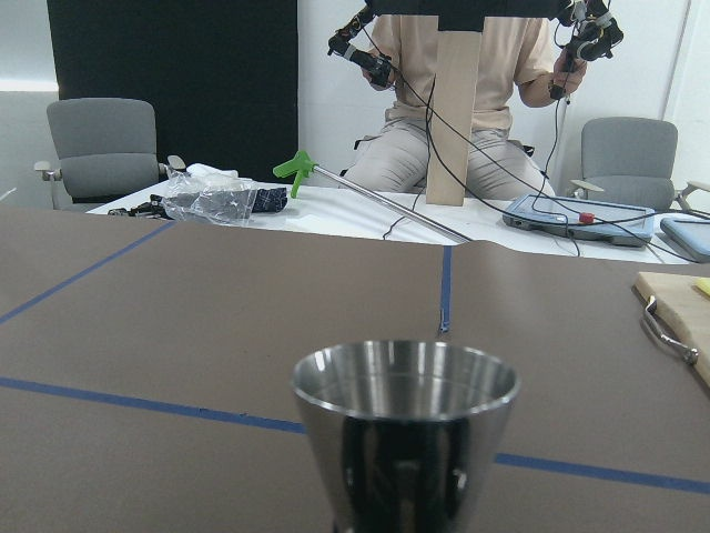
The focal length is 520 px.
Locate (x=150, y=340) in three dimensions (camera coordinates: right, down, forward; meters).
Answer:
(-0.181, 0.062, 0.454)

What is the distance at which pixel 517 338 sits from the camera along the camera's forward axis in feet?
1.56

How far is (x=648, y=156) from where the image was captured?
2.26m

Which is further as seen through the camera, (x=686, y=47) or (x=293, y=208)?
(x=686, y=47)

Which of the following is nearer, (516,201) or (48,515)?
(48,515)

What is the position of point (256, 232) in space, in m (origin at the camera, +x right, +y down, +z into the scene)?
(-0.140, -0.052, 0.730)

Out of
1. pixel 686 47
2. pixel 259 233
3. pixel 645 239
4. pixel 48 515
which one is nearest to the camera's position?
pixel 48 515

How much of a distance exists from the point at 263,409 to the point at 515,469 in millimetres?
175

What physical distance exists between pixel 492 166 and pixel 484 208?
27.4cm

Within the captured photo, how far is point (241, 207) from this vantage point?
104.2 centimetres

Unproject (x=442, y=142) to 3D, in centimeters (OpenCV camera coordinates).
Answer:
(20.7, -30.3, 123.6)

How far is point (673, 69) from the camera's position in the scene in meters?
2.25

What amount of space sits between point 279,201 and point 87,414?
0.86 metres

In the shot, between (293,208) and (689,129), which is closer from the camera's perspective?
(293,208)

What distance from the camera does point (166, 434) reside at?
344 millimetres

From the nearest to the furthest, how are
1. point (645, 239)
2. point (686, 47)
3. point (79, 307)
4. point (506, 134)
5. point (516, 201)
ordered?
point (79, 307) < point (645, 239) < point (516, 201) < point (506, 134) < point (686, 47)

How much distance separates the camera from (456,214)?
1.21 m

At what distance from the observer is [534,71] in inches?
62.46

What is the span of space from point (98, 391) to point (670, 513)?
1.265 ft

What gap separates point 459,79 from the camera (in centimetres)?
118.3

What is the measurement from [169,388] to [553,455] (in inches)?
10.89

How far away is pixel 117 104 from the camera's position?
7.624ft

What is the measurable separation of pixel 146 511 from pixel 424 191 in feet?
3.99
